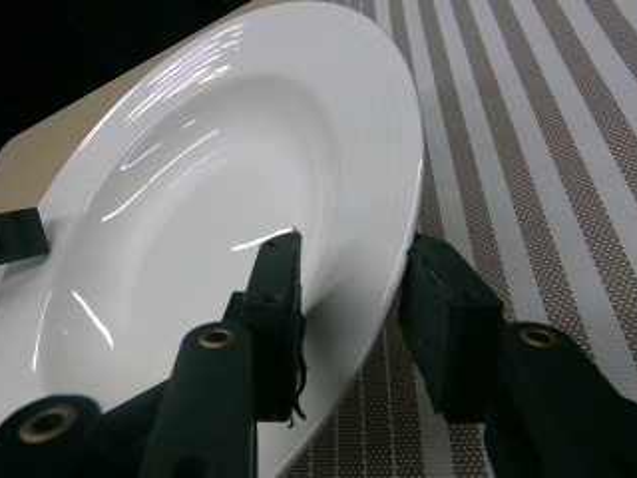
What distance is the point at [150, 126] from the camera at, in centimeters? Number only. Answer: 21.7
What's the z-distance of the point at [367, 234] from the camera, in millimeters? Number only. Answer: 100
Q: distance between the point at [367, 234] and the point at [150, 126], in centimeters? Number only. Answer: 16.1
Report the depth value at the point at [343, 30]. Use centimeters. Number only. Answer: 15.3
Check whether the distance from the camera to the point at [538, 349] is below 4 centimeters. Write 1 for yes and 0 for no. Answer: 0
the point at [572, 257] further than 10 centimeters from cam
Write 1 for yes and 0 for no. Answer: 1
